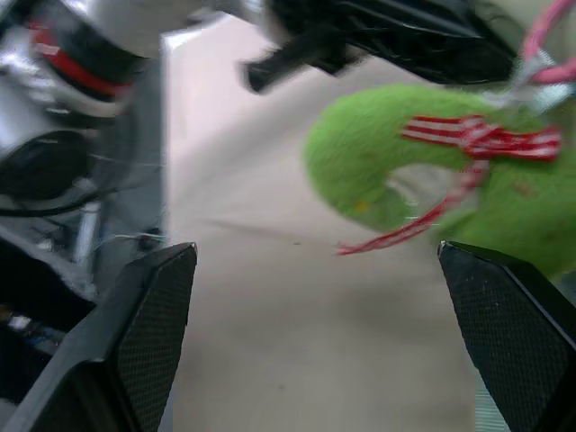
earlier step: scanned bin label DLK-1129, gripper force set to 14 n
**I'd like the distance from the camera to the point at (326, 196). Use cm.**
About 11.5 centimetres from the camera.

**Please report the distance between the lens and the point at (326, 136). Use cm.**
10.8 centimetres, roughly.

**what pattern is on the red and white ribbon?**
striped

**How far from the camera would you say the point at pixel (378, 152) is? Use cm.**
Depth: 10.5 centimetres.

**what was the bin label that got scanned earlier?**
the scanned bin label was DLK-1129.

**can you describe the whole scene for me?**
a fuzzy green ring-shaped thing with a ribbon bow sits on a pale tabletop, with something pink and cord-like at the right edge. two dark gripper fingers reach in from the bottom, and part of a robot arm shows at the top left. the left side past the table edge is dark and blurry.

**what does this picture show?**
a robot's wrist view of a pale table with a fuzzy green wreath-like object on it and another robot arm nearby.

